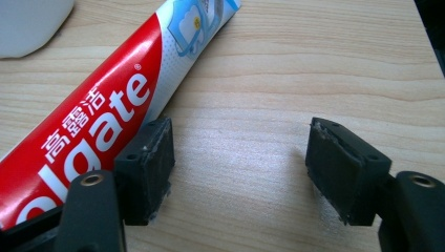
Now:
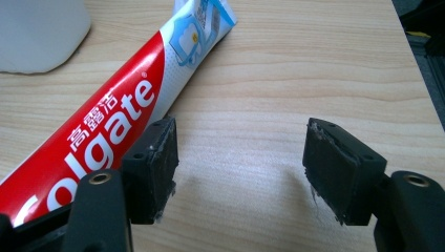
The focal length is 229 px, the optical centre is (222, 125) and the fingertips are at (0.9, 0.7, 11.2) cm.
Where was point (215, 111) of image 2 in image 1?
[217, 108]
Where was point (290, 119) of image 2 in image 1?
[301, 118]
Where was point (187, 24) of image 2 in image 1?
[188, 6]
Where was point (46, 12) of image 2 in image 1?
out of view
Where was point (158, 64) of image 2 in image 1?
[155, 54]
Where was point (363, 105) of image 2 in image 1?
[380, 105]
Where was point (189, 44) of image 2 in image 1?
[190, 30]
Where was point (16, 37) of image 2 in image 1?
out of view
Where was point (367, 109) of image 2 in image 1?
[385, 109]
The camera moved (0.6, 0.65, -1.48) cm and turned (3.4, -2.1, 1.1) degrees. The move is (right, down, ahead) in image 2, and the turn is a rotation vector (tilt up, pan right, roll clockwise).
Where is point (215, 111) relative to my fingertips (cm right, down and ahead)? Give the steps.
Same point in image 1: (217, 108)
Lens distortion: small
Corrected for the turn = (217, 108) rotated by (-3.4, 2.1, -1.1) degrees = (225, 122)
Parallax in y = 122 - 111 = 11 px
Pixels from centre = 122 - 125 = -3 px
Depth = (focal length * move down - pixels from centre * move ahead) / parallax = (229 * 0.65 - (-3) * (-1.48)) / 11 = (148.85 - 4.44) / 11 = 144.41 / 11 = 13.1 cm
Right of the camera = (x - centre x) * depth / focal length = (215 - 222) * 13.1 / 229 = -0.4 cm
Down from the camera = (y - centre y) * depth / focal length = (111 - 125) * 13.1 / 229 = -0.8 cm
Offset = (right, down, depth) - fingertips = (-0.4, -0.8, 13.1) - (0.9, 0.7, 11.2) = (-1.3, -1.5, 1.9) cm
Between the fingers? no
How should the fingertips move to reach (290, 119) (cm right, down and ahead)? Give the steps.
Same point in image 1: (301, 118)
Lens distortion: small
Corrected for the turn = (301, 118) rotated by (-3.4, 2.1, -1.1) degrees = (310, 130)
Parallax in x = 310 - 290 = 20 px
Pixels from centre = 310 - 222 = 88 px
Depth = (focal length * move right - pixels from centre * move ahead) / parallax = (229 * 0.6 - 88 * (-1.48)) / 20 = (137.4 - (-130.24)) / 20 = 267.64 / 20 = 13.4 cm
Right of the camera = (x - centre x) * depth / focal length = (290 - 222) * 13.4 / 229 = 4.0 cm
Down from the camera = (y - centre y) * depth / focal length = (119 - 125) * 13.4 / 229 = -0.4 cm
Offset = (right, down, depth) - fingertips = (4.0, -0.4, 13.4) - (0.9, 0.7, 11.2) = (3.1, -1.1, 2.2) cm
Between the fingers? no
